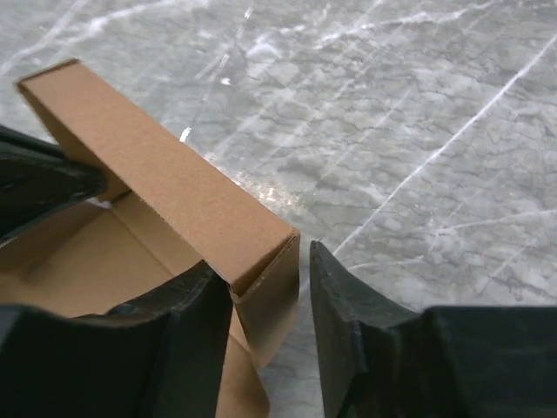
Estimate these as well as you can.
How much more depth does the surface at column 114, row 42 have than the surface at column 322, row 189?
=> 4.1 cm
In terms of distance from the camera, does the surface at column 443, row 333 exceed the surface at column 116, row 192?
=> no
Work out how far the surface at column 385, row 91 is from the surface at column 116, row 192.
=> 18.3 cm
